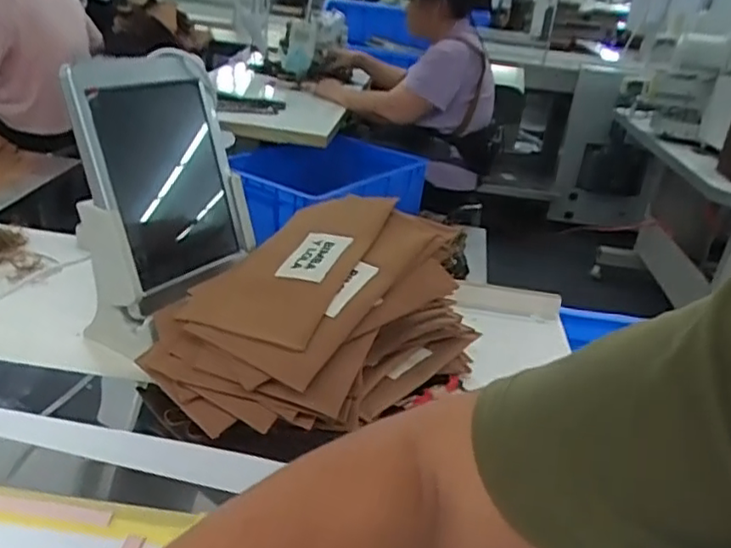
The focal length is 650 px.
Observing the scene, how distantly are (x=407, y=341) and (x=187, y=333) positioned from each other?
18.4 centimetres

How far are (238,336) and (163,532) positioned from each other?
0.136 metres

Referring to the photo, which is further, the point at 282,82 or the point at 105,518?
the point at 282,82

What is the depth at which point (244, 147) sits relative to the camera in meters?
1.711

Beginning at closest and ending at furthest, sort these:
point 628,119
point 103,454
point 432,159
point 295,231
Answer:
point 103,454
point 295,231
point 432,159
point 628,119

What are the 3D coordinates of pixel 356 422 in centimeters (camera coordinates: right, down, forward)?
(-0.7, 11.0, 48.0)

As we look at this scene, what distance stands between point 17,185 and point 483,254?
144.3 centimetres

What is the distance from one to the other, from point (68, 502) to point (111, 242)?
0.218 meters

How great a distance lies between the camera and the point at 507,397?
29.5cm

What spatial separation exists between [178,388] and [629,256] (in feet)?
8.639

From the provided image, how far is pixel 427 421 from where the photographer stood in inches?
12.74

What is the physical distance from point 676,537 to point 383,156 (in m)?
1.711

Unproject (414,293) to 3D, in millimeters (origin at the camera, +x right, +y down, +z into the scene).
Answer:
(37, 15, 489)

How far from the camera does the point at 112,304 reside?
0.548m

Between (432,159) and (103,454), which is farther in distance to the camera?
(432,159)

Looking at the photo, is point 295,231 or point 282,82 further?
point 282,82

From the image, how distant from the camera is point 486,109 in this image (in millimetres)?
2210

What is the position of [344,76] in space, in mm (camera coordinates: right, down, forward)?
(-72, -671, 2200)

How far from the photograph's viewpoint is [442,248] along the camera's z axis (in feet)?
1.737

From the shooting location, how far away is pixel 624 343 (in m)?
0.270

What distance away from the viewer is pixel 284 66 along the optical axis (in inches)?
89.46

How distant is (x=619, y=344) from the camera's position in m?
0.272

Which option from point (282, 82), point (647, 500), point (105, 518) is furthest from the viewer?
point (282, 82)
